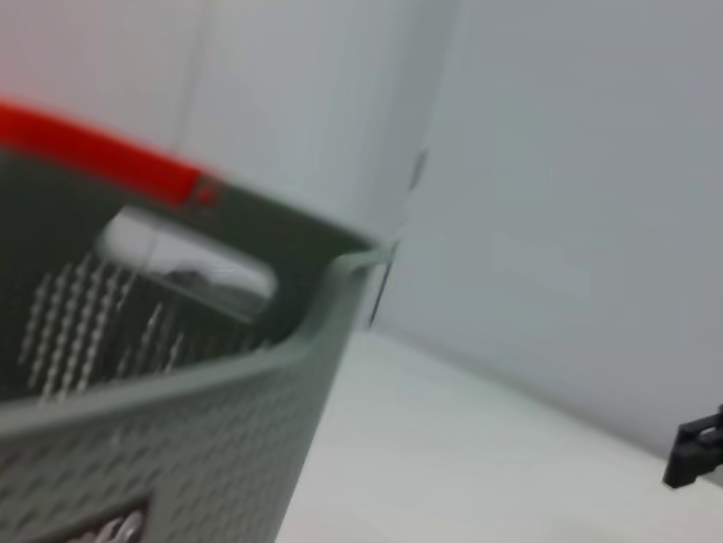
(1) Along the viewing direction, how far away is the spot at <536, 20>?
A) 52.4 centimetres
B) 92.4 centimetres
C) 29.7 centimetres
D) 16.8 centimetres
Solution: B
(2) Along the viewing direction, how far away is the spot at <687, 504>?
A) 79.1 centimetres
B) 113.3 centimetres
Solution: A
(3) Along the viewing direction, how far away is the spot at <102, 432>?
A) 51.8 centimetres
B) 14.3 centimetres
C) 27.2 centimetres
Solution: C
(4) Along the viewing direction, how far away is the spot at <519, 53>?
A) 29.2 centimetres
B) 52.2 centimetres
C) 93.4 centimetres
D) 167.0 centimetres
Solution: C
(5) Along the viewing direction, how far away is the spot at <699, 37>?
A) 86.1 centimetres
B) 394.7 centimetres
C) 184.3 centimetres
Solution: A
(6) Along the viewing direction, how far away is the spot at <425, 133>?
A) 26.7 centimetres
B) 41.2 centimetres
C) 63.6 centimetres
D) 98.2 centimetres
Solution: D
